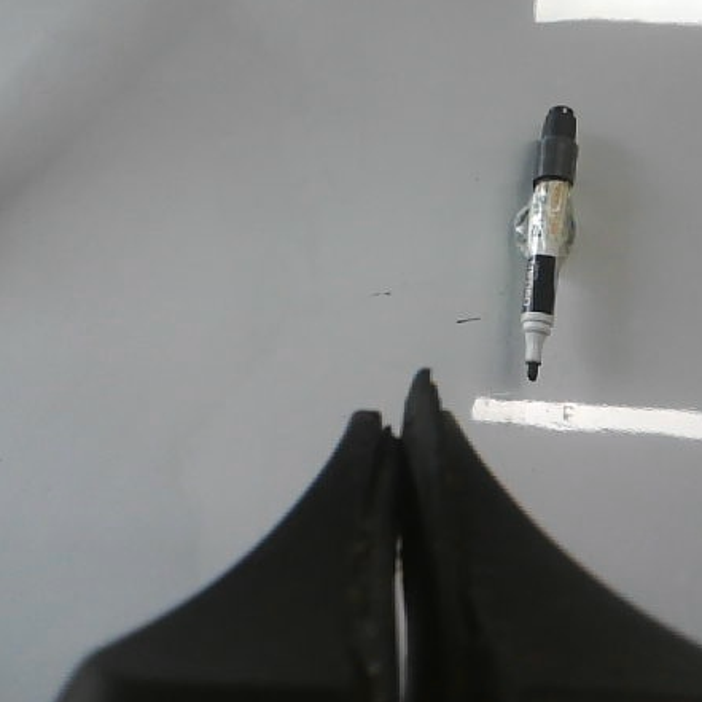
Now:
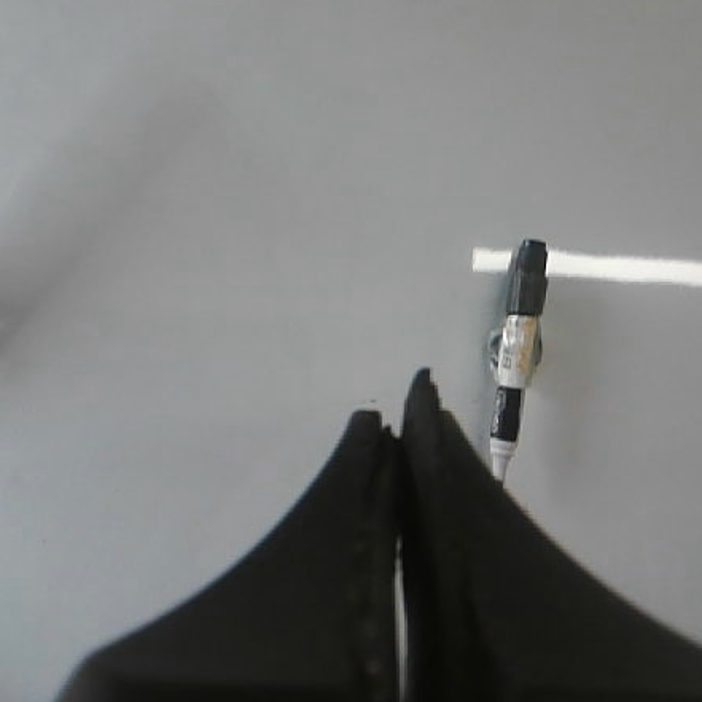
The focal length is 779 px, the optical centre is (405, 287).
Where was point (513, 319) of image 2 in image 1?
[542, 184]
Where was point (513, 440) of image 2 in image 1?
[549, 313]
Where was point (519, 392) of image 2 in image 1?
[553, 264]
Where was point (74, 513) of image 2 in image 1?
[39, 420]
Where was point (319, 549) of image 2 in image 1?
on the gripper
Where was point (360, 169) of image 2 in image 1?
[374, 54]
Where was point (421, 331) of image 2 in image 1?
[440, 216]
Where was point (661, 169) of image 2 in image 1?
[691, 50]
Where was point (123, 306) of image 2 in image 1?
[113, 193]
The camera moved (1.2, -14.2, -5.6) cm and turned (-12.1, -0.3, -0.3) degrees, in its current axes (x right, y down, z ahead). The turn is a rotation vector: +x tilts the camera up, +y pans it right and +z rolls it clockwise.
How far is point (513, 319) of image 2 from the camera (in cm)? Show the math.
Match in image 1: (542, 184)
Lens distortion: small
Without the rotation = (542, 184) rotated by (12.1, 0.3, 0.3) degrees = (555, 10)
Disparity in y = 10 - 319 = -309 px
Pixels from centre = 10 - 287 = -277 px
Depth = (focal length · move down - pixels from centre · move ahead) / disparity = (779 · (-14.2) - (-277) · (-5.6)) / (-309) = (-11061.8 - 1551.2) / (-309) = -12613 / (-309) = 40.8 cm
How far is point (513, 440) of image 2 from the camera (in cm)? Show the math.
Match in image 1: (549, 313)
Lens distortion: small
Without the rotation = (549, 313) rotated by (12.1, 0.3, 0.3) degrees = (556, 148)
Disparity in y = 148 - 440 = -292 px
Pixels from centre = 148 - 287 = -139 px
Depth = (focal length · move down - pixels from centre · move ahead) / disparity = (779 · (-14.2) - (-139) · (-5.6)) / (-292) = (-11061.8 - 778.4) / (-292) = -11840.2 / (-292) = 40.5 cm
